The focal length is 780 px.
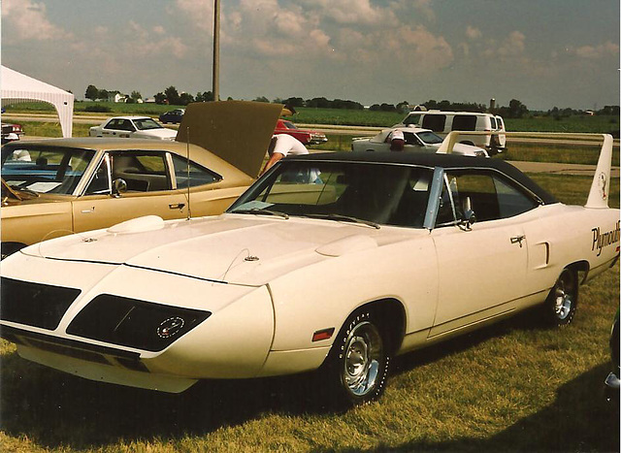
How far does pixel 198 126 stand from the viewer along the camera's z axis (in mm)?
8078

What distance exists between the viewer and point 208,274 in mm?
3643

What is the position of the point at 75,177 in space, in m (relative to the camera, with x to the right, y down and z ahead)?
(-1.97, -0.41, 6.57)

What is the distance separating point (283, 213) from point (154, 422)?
160 centimetres

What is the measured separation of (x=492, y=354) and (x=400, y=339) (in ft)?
4.32

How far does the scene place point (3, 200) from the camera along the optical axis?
613cm

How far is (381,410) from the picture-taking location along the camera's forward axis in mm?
4121

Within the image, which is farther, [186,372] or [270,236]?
[270,236]

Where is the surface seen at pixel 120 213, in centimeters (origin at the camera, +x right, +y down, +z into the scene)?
(-158, -10, 652)

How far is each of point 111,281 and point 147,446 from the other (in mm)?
776

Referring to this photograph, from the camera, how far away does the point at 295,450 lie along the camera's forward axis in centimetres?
362

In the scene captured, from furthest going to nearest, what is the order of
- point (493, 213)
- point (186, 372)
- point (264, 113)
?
point (264, 113) > point (493, 213) > point (186, 372)

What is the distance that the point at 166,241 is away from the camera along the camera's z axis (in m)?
4.21

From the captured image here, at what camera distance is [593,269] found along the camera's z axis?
614 centimetres

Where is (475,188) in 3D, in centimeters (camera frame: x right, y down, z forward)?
(119, -27, 562)

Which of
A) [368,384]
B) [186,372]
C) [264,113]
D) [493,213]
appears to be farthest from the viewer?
[264,113]

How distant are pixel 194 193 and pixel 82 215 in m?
1.18

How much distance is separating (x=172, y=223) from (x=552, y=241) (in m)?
2.64

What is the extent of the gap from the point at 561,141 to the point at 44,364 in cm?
4271

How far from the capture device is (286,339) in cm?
355

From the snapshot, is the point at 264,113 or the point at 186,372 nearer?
the point at 186,372

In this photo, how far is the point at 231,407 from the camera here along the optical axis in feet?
13.5

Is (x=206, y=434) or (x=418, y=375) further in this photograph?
(x=418, y=375)
